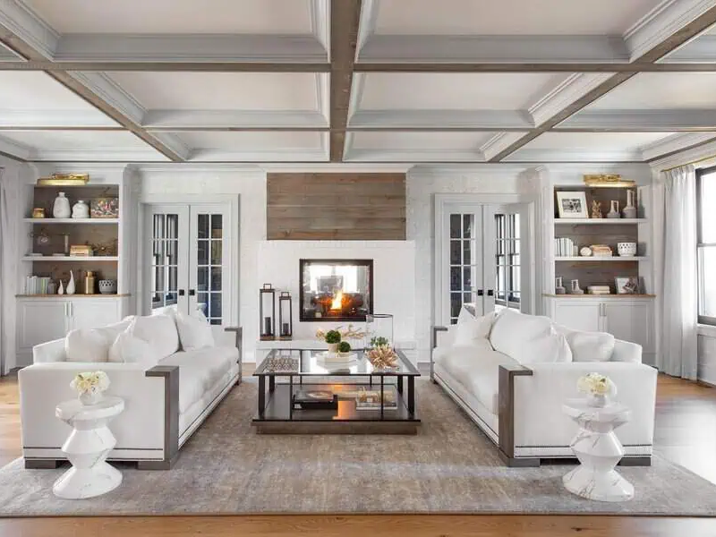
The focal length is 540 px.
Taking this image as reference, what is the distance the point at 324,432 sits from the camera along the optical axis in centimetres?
401

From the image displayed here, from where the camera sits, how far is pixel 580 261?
7272mm

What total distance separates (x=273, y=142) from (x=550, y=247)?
12.1 ft

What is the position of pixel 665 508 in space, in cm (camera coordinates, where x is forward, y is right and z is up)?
(284, 158, -124)

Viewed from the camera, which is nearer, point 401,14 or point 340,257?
point 401,14

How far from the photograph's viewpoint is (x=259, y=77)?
3.95 m

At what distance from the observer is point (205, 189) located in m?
7.13

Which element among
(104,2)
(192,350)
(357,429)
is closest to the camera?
(104,2)

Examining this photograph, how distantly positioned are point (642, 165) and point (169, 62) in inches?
238

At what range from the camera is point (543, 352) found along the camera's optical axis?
12.1 ft

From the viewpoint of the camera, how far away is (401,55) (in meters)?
3.29

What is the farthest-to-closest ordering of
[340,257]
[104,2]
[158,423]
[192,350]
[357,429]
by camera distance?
[340,257] → [192,350] → [357,429] → [158,423] → [104,2]

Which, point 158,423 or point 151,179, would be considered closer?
point 158,423

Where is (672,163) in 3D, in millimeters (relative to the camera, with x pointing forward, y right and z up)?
(6527, 3720, 1245)

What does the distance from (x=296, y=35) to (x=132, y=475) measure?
2.79 m

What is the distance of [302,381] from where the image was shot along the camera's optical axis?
5417 millimetres

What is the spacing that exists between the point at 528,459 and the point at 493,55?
249cm

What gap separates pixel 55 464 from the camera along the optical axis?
3.32 m

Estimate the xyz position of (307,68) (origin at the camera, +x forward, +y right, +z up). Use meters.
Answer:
(3.36, -0.31, 1.24)

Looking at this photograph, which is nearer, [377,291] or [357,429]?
[357,429]

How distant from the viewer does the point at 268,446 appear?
3.75 metres

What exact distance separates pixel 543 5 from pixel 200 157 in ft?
15.2

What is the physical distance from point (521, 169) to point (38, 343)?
656 cm
